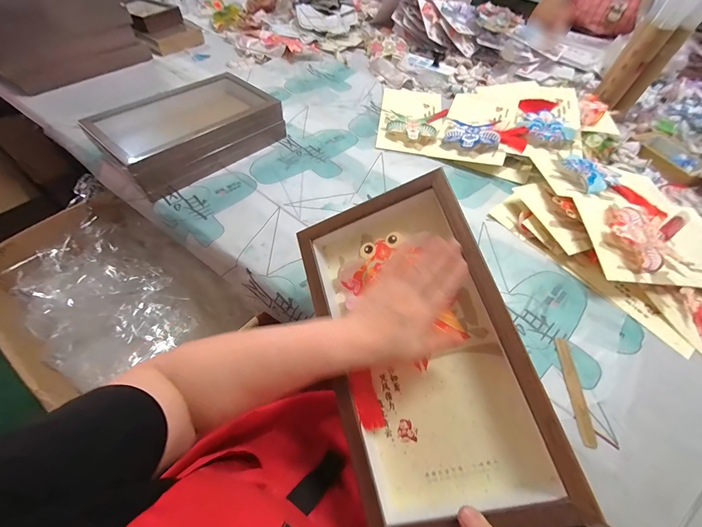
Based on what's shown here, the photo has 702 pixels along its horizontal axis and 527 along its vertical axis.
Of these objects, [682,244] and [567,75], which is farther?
[567,75]

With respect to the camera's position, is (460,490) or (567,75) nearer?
(460,490)

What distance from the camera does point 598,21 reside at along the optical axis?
141.3cm

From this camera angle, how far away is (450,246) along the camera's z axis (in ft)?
1.059

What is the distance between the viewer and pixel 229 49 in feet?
3.476

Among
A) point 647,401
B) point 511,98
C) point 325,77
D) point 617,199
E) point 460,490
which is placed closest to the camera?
point 460,490

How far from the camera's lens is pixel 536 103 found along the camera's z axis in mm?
819

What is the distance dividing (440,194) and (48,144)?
1163 mm

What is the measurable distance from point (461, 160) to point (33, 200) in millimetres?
1376

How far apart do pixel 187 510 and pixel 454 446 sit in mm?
246

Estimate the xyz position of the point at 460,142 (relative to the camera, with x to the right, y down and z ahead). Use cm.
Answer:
(26.4, -29.3, 72.7)

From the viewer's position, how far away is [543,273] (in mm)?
551

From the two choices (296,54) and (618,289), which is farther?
(296,54)

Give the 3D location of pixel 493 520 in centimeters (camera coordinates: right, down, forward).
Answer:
(12.4, 22.2, 26.1)

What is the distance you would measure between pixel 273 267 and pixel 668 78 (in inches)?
58.73

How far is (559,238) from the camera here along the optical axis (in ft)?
1.878

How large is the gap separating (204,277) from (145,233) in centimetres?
16.5

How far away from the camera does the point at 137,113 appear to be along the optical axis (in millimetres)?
644

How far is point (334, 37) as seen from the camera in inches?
46.05

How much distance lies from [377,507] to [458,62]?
122.2 cm

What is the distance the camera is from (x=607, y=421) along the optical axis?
408 millimetres

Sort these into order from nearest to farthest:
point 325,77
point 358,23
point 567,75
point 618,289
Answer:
point 618,289, point 325,77, point 567,75, point 358,23

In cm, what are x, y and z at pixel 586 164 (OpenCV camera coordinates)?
(49.6, -20.8, 63.3)
